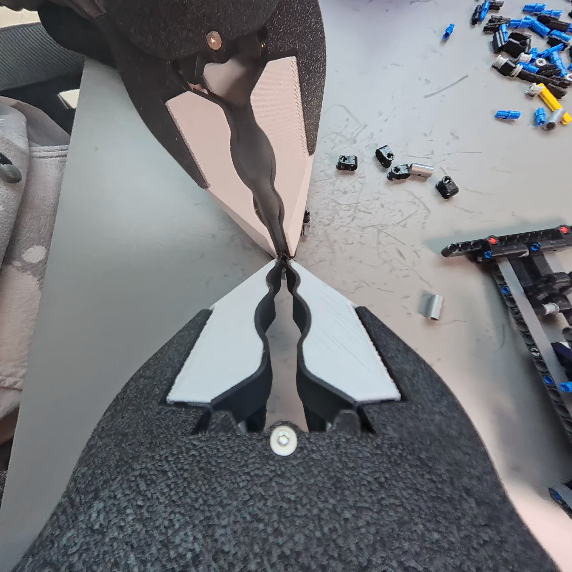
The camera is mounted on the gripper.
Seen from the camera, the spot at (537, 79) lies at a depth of 0.198 meters.
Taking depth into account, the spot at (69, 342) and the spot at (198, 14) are 0.199 meters apart.
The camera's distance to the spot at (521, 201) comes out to 0.181 meters.
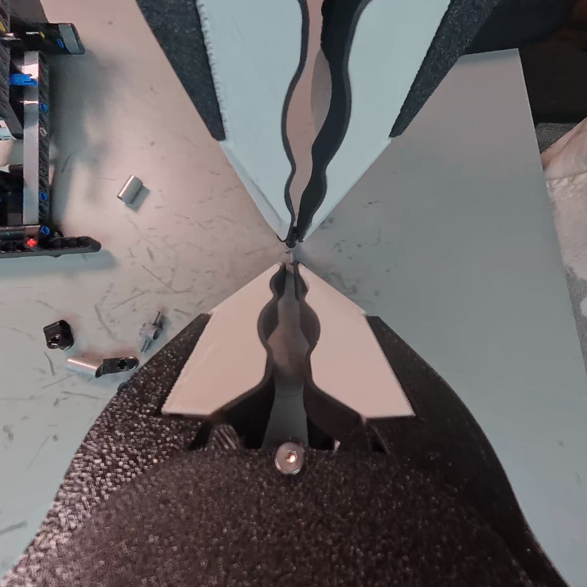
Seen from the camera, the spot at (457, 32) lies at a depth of 0.071 meters.
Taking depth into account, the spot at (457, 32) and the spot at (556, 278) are 0.165 meters apart.
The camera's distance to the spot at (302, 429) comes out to 0.136 meters.
